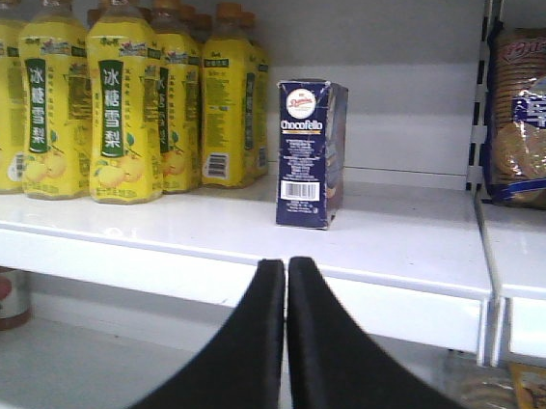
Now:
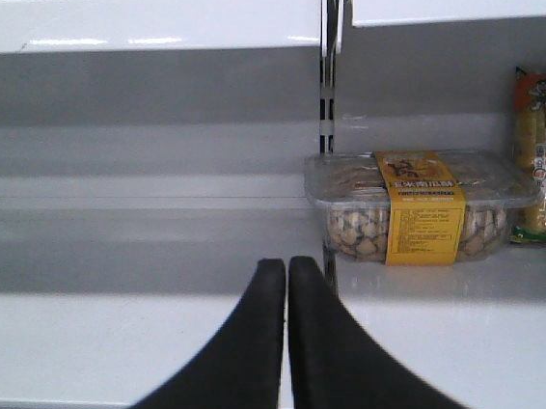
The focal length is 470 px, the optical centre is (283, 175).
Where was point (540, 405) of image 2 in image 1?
out of view
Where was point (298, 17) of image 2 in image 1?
[458, 324]
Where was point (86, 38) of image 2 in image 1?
hidden
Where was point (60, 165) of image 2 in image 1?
[200, 310]
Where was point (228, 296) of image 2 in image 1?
out of view
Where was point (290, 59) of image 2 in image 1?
hidden
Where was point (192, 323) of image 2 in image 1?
out of view
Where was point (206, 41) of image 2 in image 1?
[373, 327]
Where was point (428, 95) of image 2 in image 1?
out of view
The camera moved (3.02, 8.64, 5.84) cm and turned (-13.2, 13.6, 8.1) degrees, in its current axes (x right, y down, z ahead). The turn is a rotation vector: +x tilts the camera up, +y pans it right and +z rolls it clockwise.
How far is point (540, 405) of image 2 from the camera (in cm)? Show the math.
Same point in image 1: out of view, so can't triangulate
Depth by eye ≈ 35.0 cm
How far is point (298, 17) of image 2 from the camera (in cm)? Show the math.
Same point in image 1: (458, 324)
Lens distortion: small
Without the rotation = (458, 324) rotated by (13.2, -13.6, -8.1) degrees = (345, 190)
Disparity in y = 190 − 17 = 173 px
Pixels from centre = 190 − 175 = 15 px
Depth = (focal length × move down − pixels from centre × move ahead) ÷ disparity = (470 × 8.64 − 15 × 5.84) ÷ 173 = (4060.8 − 87.6) ÷ 173 = 3973.2 ÷ 173 = 23.0 cm
